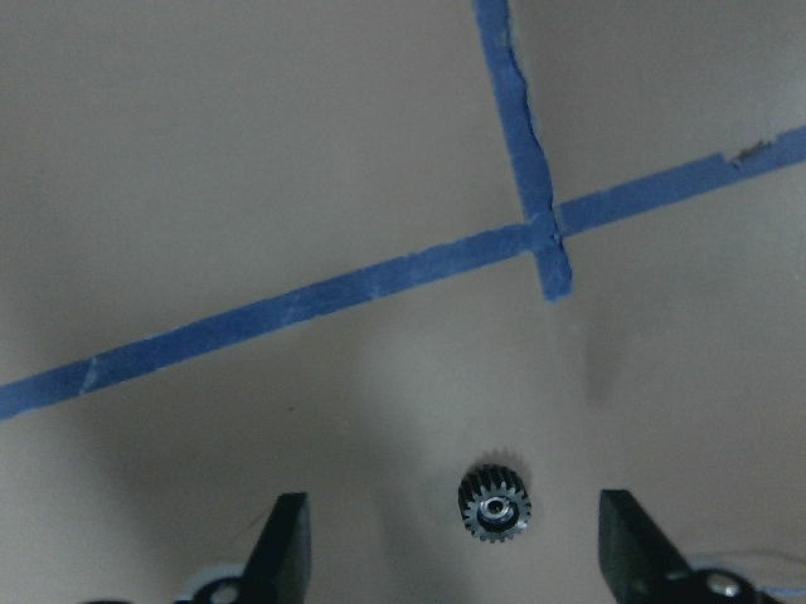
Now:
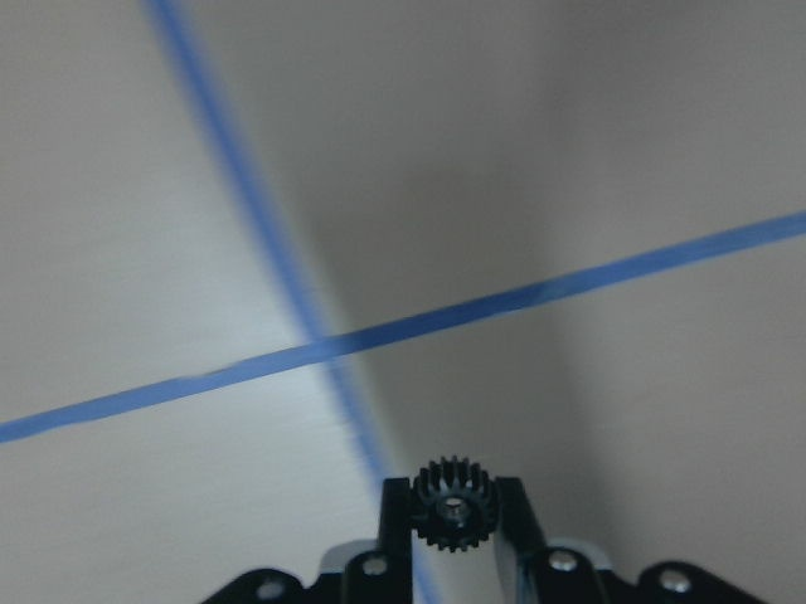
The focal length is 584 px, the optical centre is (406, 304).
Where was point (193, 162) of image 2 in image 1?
out of view
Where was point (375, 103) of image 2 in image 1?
out of view
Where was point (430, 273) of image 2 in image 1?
out of view
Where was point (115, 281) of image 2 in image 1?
out of view
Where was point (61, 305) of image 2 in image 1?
out of view
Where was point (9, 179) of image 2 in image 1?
out of view
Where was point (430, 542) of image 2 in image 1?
on the gripper
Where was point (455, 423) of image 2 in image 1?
out of view
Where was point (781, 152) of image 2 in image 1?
[322, 182]
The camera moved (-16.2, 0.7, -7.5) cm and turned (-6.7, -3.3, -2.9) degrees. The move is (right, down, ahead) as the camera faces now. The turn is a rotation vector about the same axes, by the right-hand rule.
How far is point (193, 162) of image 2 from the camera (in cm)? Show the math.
Same point in image 1: out of view, so can't triangulate
Estimated depth: about 23.6 cm
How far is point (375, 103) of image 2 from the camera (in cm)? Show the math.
Same point in image 1: out of view, so can't triangulate
Estimated depth: about 22.7 cm
